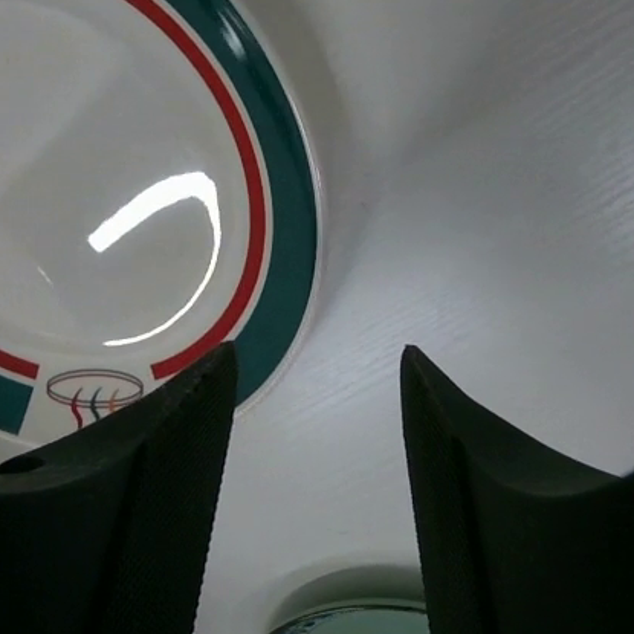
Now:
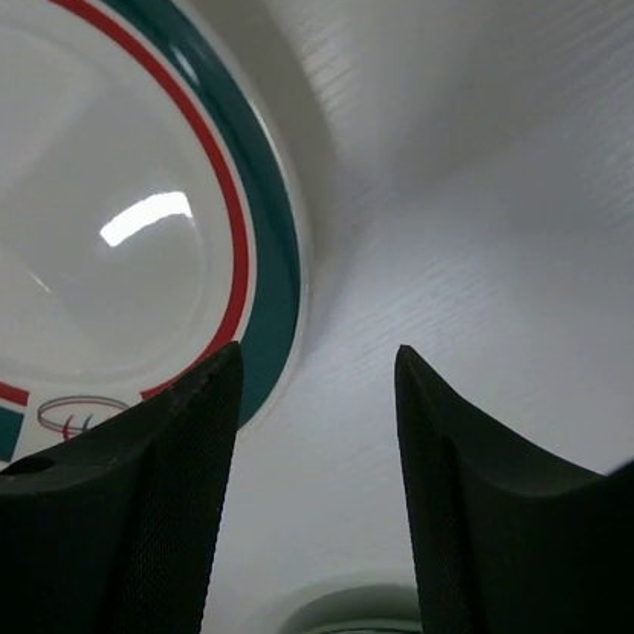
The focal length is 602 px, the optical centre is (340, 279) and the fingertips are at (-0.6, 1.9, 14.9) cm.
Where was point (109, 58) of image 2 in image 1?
[141, 35]
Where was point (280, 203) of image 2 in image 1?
[299, 179]
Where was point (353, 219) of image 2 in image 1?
[365, 205]
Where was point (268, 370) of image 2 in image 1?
[274, 346]
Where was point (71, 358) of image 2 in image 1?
[82, 331]
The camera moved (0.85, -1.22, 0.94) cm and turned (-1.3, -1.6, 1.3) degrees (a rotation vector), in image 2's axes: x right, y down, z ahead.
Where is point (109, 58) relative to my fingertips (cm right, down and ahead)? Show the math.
In image 1: (141, 35)
Lens distortion: small
With the camera's turn undone = (141, 35) rotated by (1.3, 1.6, -1.3) degrees = (152, 26)
Shift in x = 152 - 109 = 43 px
Pixels from centre = 152 - 340 = -188 px
Depth = (focal length · move right - pixels from centre · move ahead) / shift = (602 · 0.85 - (-188) · 0.94) / 43 = (511.7 - (-176.72)) / 43 = 688.42 / 43 = 16.0 cm
Right of the camera = (x - centre x) · depth / focal length = (109 - 340) · 16.0 / 602 = -6.1 cm
Down from the camera = (y - centre y) · depth / focal length = (58 - 279) · 16.0 / 602 = -5.9 cm
Offset = (right, down, depth) - fingertips = (-6.1, -5.9, 16.0) - (-0.6, 1.9, 14.9) = (-5.5, -7.8, 1.1) cm
Between the fingers? no
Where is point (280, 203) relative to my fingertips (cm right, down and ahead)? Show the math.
In image 1: (299, 179)
Lens distortion: small
With the camera's turn undone = (299, 179) rotated by (1.3, 1.6, -1.3) degrees = (313, 166)
Shift in y = 166 - 203 = -37 px
Pixels from centre = 166 - 279 = -113 px
Depth = (focal length · move down - pixels from centre · move ahead) / shift = (602 · (-1.22) - (-113) · 0.94) / (-37) = (-734.44 - (-106.22)) / (-37) = -628.22 / (-37) = 17.0 cm
Right of the camera = (x - centre x) · depth / focal length = (280 - 340) · 17.0 / 602 = -1.7 cm
Down from the camera = (y - centre y) · depth / focal length = (203 - 279) · 17.0 / 602 = -2.1 cm
Offset = (right, down, depth) - fingertips = (-1.7, -2.1, 17.0) - (-0.6, 1.9, 14.9) = (-1.1, -4.0, 2.1) cm
Between the fingers? no
